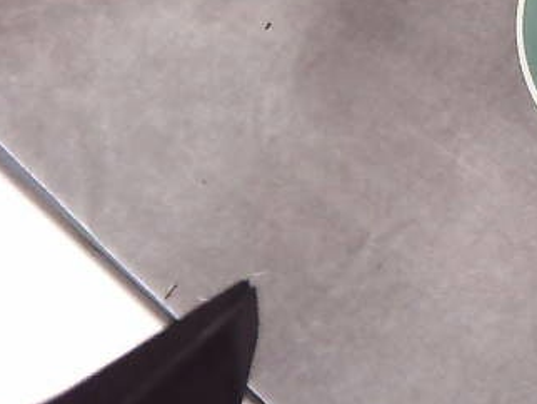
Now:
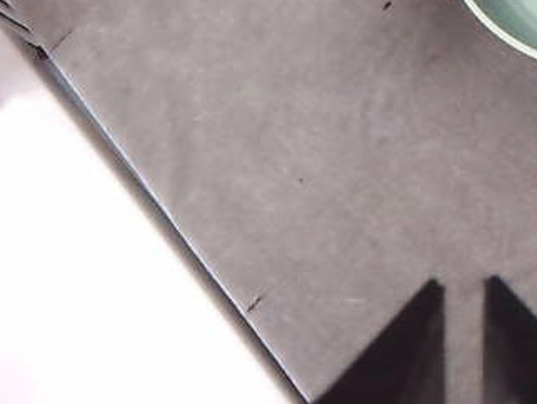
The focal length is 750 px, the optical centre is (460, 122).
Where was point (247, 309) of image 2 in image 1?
[165, 297]
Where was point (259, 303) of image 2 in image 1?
[175, 290]
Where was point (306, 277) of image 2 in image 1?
[215, 262]
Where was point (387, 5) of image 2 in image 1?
[269, 26]
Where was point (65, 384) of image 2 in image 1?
[3, 391]
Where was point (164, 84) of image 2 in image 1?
[73, 118]
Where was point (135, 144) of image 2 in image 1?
[51, 173]
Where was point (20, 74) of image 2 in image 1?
out of view
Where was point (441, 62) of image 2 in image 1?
[318, 67]
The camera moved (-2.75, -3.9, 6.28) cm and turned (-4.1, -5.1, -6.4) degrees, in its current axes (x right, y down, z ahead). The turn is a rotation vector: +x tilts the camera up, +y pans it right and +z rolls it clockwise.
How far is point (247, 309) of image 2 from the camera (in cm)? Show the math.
In image 1: (165, 297)
Lens distortion: small
With the camera's turn undone = (165, 297) rotated by (4.1, 5.1, 6.4) degrees = (229, 208)
Shift in y = 208 - 309 = -101 px
Pixels from centre = 208 - 122 = 86 px
Depth = (focal length · move down - pixels from centre · move ahead) / shift = (750 · (-3.9) - 86 · 6.28) / (-101) = (-2925 - 540.08) / (-101) = -3465.08 / (-101) = 34.3 cm
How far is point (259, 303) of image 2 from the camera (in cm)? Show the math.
In image 1: (175, 290)
Lens distortion: small
With the camera's turn undone = (175, 290) rotated by (4.1, 5.1, 6.4) degrees = (239, 203)
Shift in y = 203 - 303 = -100 px
Pixels from centre = 203 - 122 = 81 px
Depth = (focal length · move down - pixels from centre · move ahead) / shift = (750 · (-3.9) - 81 · 6.28) / (-100) = (-2925 - 508.68) / (-100) = -3433.68 / (-100) = 34.3 cm
